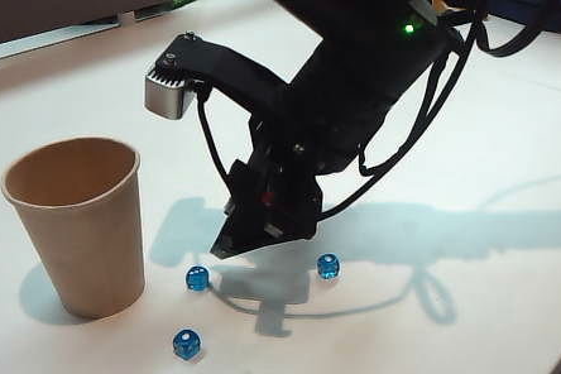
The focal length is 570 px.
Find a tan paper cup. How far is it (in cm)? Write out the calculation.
Position in the image: (71, 188)
Edge pixels: (68, 141), (76, 315)
Apparent size = √((76 - 68)² + (315 - 141)²) = 174 px
Real size ≈ 10.8 cm
Depth = focal length × real size / apparent size = 570 × 10.8 / 174 = 35.4 cm
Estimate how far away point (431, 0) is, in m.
0.302
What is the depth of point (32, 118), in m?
0.591
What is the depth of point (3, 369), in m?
0.326
